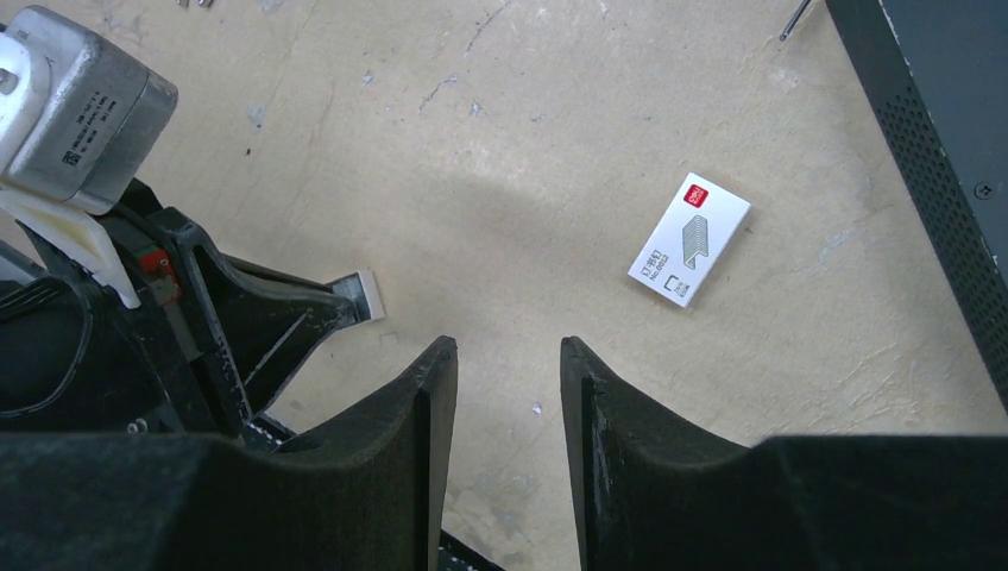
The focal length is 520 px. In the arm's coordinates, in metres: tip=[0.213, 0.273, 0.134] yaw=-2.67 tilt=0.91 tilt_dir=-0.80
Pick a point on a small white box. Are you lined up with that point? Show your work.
Small white box: pixel (705, 214)
Going straight down, the gripper lands at: (595, 314)
Offset right in the image ≈ 0.052 m
Offset up in the image ≈ 0.047 m
Image right, in the arm's axes = (cos(yaw), sin(yaw)) = (cos(-2.67), sin(-2.67)) = (-0.891, -0.454)
Image up, in the arm's axes = (-sin(yaw), cos(yaw)) = (0.454, -0.891)
Move = offset right × image right + offset up × image up = 0.052 × (-0.891, -0.454) + 0.047 × (0.454, -0.891) = (-0.025, -0.065) m
Target = tip + move = (0.213, 0.273) + (-0.025, -0.065) = (0.188, 0.208) m
Distance to move = √((-0.025)² + (-0.065)²) = 0.070 m
Lined up (within 0.02 m)? 0.070 ≥ 0.02, so no
